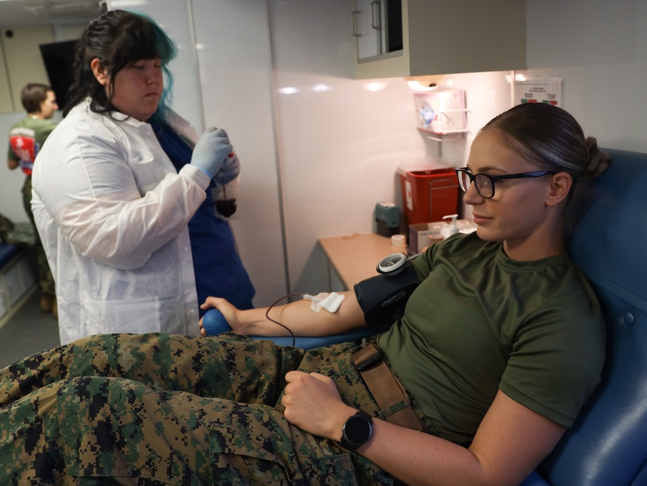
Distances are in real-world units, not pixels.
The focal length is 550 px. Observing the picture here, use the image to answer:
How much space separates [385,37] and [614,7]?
0.82 m

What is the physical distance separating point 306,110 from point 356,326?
4.07 feet

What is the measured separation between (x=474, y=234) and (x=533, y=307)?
0.38 meters

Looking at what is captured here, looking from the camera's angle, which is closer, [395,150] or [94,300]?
[94,300]

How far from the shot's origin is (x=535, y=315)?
3.58 feet

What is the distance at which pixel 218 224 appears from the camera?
6.59 feet

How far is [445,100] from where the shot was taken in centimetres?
230

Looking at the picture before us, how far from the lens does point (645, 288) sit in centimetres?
101

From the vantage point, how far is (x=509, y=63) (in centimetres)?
177

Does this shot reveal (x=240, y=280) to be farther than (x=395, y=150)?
No

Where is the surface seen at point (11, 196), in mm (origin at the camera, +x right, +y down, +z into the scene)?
(-2523, -376, 4438)

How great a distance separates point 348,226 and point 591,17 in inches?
58.3

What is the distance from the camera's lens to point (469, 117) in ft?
7.48

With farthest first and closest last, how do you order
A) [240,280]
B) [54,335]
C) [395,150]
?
[54,335], [395,150], [240,280]

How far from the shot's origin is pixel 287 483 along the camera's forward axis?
3.61 feet

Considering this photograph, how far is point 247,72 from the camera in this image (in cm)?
241

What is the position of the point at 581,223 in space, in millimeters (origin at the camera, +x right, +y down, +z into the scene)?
(559, -43, 1189)

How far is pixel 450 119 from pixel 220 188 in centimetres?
100

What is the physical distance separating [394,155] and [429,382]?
61.6 inches

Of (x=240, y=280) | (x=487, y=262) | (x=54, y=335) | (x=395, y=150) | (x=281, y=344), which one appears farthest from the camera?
(x=54, y=335)

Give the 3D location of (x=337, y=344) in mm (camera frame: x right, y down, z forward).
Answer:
(40, 296, 1603)

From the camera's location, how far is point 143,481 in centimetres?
104

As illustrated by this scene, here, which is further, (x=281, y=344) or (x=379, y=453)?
(x=281, y=344)
